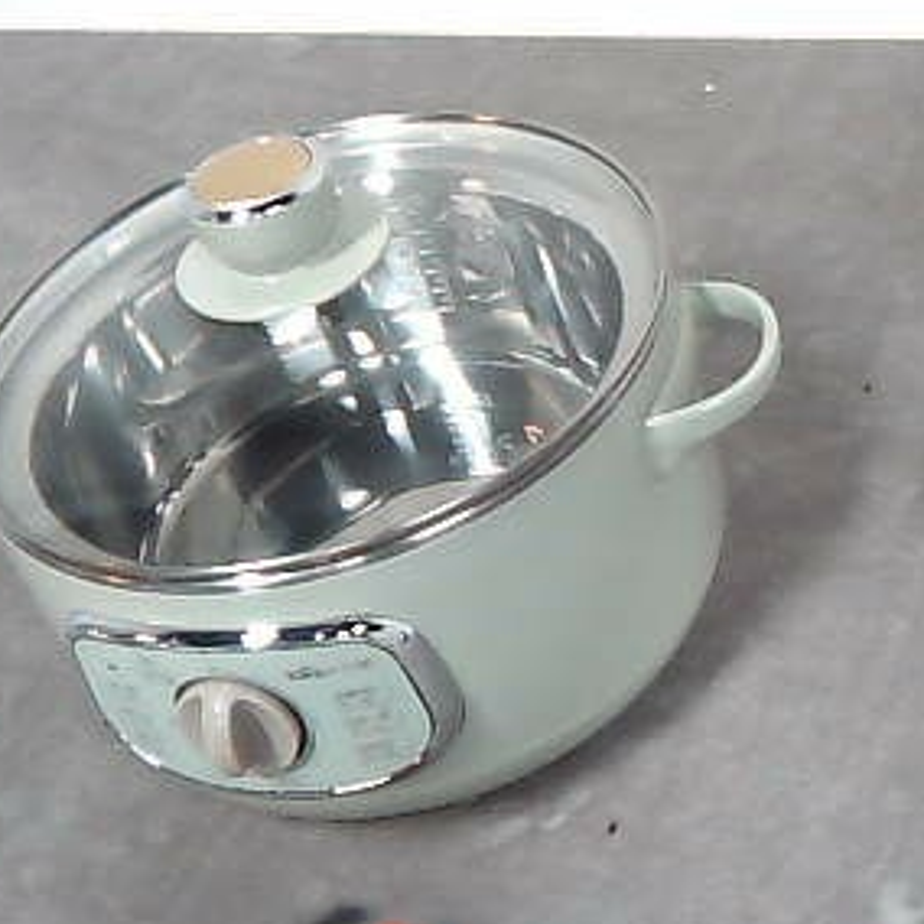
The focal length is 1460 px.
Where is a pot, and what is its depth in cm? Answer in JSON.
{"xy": [336, 447], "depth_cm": 58.1}
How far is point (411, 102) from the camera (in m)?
0.846
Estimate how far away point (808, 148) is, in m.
0.744
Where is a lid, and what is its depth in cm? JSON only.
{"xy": [320, 349], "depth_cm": 55.7}
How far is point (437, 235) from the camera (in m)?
0.528
